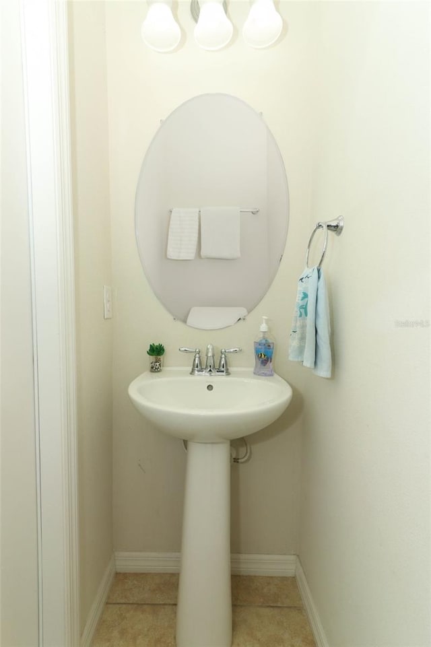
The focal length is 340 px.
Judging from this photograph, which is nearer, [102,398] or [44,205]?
[44,205]

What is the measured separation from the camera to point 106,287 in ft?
4.29

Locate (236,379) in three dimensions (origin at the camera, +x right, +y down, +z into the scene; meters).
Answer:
(0.08, 0.21, 1.26)

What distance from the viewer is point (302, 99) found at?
132 centimetres

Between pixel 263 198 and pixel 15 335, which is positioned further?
pixel 263 198

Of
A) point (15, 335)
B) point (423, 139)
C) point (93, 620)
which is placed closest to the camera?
point (423, 139)

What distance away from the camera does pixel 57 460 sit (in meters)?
0.97

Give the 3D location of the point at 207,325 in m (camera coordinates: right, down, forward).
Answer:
(-0.03, 0.01, 1.39)

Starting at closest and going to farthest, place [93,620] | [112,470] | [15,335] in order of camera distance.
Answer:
[15,335] < [93,620] < [112,470]

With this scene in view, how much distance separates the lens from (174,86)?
1.32 metres

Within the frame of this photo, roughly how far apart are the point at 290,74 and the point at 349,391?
121cm

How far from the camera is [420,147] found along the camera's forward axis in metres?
0.62

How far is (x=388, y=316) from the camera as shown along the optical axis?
73 cm

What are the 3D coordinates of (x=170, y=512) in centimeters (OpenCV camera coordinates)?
(-19, 79, 143)

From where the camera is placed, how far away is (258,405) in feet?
3.25

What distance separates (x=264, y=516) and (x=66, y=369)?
3.38 feet

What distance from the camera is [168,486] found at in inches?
56.2

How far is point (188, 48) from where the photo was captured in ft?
4.29

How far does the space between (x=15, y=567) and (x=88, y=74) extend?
4.82 feet

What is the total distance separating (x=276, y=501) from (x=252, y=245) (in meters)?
1.06

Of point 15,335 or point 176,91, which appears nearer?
point 15,335

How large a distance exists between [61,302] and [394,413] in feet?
2.85

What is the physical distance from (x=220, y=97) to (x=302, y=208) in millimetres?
537
